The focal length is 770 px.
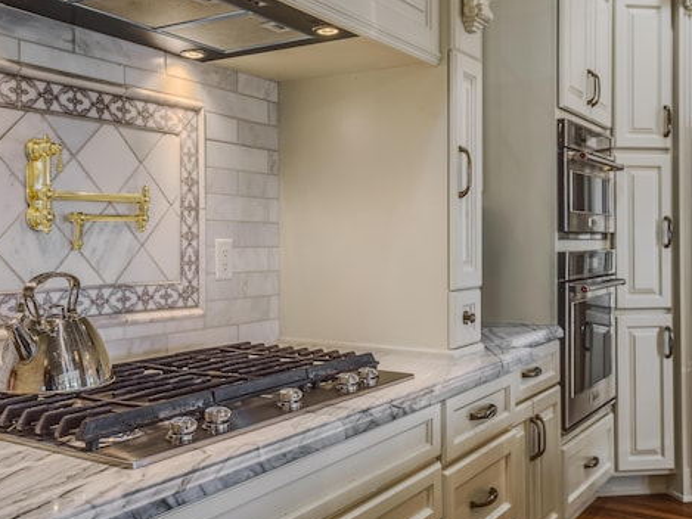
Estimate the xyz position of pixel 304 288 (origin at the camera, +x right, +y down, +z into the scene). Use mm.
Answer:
(-130, 90, 2431)

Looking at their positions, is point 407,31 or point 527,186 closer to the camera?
point 407,31

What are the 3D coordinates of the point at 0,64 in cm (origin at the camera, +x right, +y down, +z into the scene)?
(-72, -41, 158)

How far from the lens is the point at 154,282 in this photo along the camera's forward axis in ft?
6.53

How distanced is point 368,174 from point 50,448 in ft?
4.59

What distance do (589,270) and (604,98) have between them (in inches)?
30.4

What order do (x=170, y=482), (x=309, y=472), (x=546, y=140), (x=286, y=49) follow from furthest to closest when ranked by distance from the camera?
(x=546, y=140), (x=286, y=49), (x=309, y=472), (x=170, y=482)

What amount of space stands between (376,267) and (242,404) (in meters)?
0.95

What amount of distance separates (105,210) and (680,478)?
280 cm

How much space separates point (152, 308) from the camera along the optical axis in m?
1.99

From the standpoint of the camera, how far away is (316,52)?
2083mm

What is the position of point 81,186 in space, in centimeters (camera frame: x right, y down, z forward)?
(-61, -17, 178)

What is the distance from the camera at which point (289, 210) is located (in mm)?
2452

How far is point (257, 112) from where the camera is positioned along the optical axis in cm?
236

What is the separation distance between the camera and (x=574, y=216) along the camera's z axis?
2849mm

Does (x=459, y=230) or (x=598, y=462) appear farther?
(x=598, y=462)

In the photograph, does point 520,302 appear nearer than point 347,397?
No

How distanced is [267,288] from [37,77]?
100cm

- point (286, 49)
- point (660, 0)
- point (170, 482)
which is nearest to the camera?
point (170, 482)

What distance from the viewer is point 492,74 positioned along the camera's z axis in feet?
9.60

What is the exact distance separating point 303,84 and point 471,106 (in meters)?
0.52

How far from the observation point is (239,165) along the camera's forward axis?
2.28 m

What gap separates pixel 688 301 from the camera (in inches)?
134
